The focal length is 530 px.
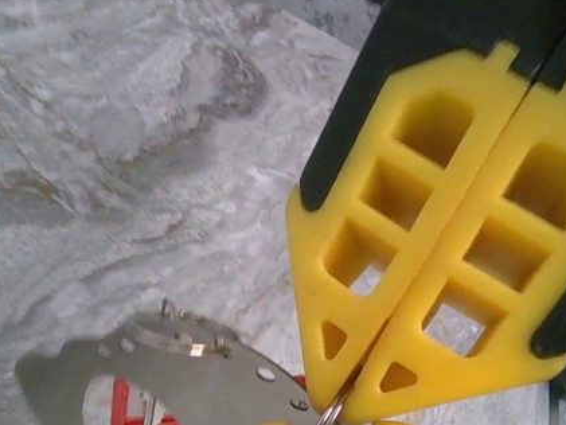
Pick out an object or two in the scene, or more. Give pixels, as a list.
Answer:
- keys (151,417)

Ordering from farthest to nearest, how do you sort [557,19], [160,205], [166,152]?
[166,152] > [160,205] > [557,19]

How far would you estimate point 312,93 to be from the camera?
51.5cm

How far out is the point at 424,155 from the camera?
0.092 m

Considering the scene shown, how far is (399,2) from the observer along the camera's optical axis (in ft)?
0.274

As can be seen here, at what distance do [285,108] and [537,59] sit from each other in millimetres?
416

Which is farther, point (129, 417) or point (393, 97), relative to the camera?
point (129, 417)

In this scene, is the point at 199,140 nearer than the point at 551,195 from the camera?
No

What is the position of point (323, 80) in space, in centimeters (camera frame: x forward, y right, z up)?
(54.1, 4.1, 13.2)

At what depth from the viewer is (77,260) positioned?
1.001 feet

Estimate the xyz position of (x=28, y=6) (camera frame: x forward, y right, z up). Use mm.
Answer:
(460, -207, 168)

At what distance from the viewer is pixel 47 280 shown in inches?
11.44

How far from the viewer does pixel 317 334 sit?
0.088 m

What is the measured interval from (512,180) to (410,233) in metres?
0.017

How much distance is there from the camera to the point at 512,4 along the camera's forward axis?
3.05 inches

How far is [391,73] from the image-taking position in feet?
0.274

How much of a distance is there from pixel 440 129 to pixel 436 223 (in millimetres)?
17

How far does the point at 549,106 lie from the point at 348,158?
0.100ft
